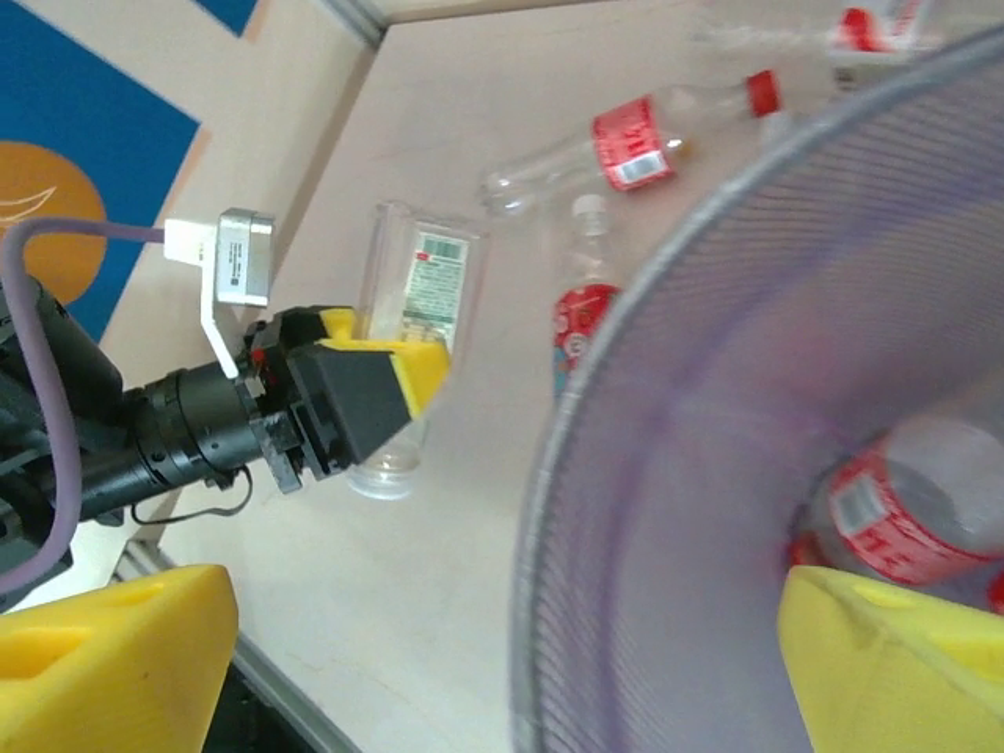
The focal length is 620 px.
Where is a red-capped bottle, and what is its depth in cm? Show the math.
Position in the image: (643, 141)
Edges: (486, 203), (776, 89)
Span in the image = √((776 − 486)² + (203 − 89)²) = 312 px
Physical span ≈ 24.0 cm
Distance = focal length × physical span ÷ span in the image = 620 × 24.0 ÷ 312 = 47.7 cm
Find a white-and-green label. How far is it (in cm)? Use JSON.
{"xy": [421, 278], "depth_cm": 31.3}
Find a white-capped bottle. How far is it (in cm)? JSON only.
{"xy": [585, 308], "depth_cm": 43.6}
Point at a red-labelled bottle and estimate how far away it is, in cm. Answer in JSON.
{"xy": [879, 502], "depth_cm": 25.1}
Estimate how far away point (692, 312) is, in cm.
18.0
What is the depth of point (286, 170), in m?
0.791
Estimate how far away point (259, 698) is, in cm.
55.5
